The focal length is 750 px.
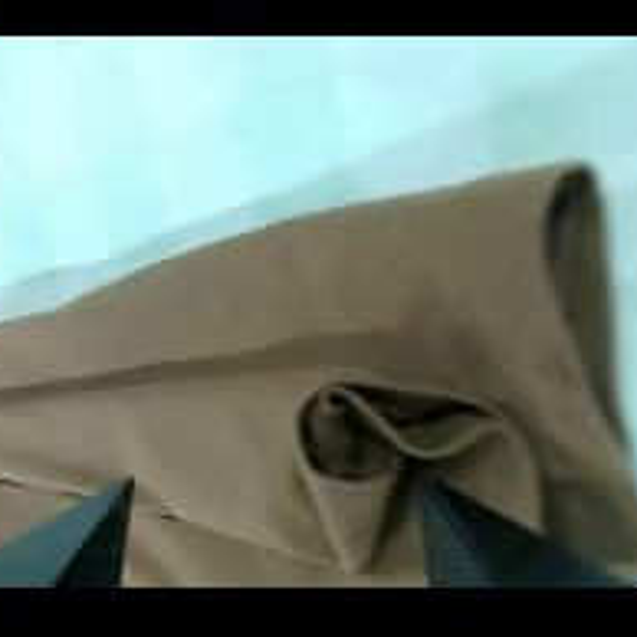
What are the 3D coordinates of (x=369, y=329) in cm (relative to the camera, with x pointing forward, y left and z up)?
(21.5, -1.4, -0.3)

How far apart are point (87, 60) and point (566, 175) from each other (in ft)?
0.595

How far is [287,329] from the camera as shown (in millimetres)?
231

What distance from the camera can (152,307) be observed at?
0.263m

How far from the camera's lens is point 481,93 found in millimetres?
190

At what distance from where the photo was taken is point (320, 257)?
0.722ft

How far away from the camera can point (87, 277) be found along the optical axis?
0.312 m

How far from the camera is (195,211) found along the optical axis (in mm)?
262

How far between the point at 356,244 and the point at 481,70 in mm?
54

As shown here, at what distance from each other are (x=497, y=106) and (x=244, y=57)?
83 mm

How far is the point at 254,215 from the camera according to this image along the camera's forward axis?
24.6cm

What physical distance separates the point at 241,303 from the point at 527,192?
9.7cm

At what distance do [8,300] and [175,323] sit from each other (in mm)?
142

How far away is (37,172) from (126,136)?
63 mm

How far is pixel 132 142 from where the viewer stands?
0.272 meters

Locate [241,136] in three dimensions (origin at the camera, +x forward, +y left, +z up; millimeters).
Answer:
(240, 25, 58)

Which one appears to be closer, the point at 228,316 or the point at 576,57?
the point at 576,57

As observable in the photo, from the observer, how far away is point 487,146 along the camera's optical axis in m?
0.192

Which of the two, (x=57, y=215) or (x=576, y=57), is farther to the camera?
(x=57, y=215)

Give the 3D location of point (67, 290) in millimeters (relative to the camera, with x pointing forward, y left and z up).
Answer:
(324, 110, 12)
